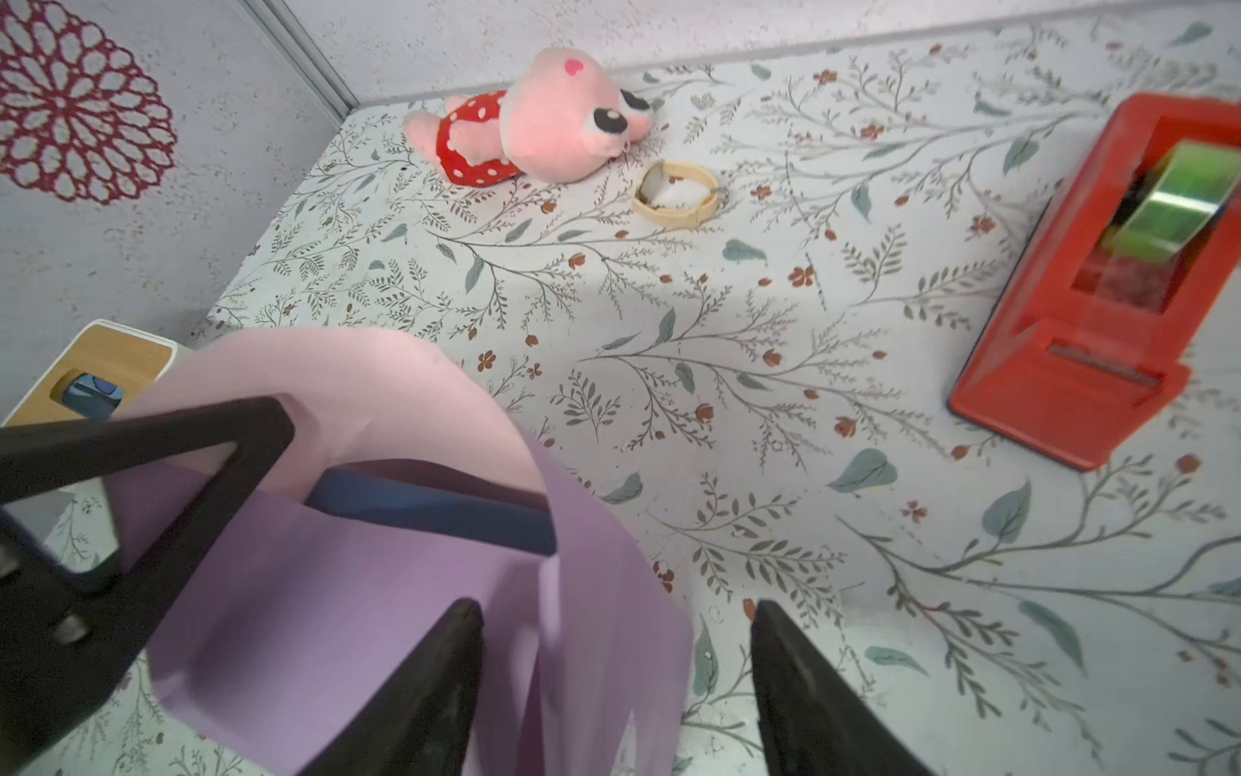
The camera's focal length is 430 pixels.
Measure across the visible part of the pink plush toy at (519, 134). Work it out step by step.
True size ≈ 17.3 cm
Edges: (442, 171), (619, 87)
Size in pixels = sqrt((619 - 442)^2 + (171 - 87)^2) = 196 px
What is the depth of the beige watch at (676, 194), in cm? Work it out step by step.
True size ≈ 6.6 cm
Edges: (634, 189), (719, 201)
Size in pixels = sqrt((719 - 634)^2 + (201 - 189)^2) = 86 px
Depth = focal length * true size / size in pixels = 430 * 6.6 / 86 = 33.0 cm
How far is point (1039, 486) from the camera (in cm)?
20.5
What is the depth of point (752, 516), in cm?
23.6
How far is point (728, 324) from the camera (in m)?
0.290
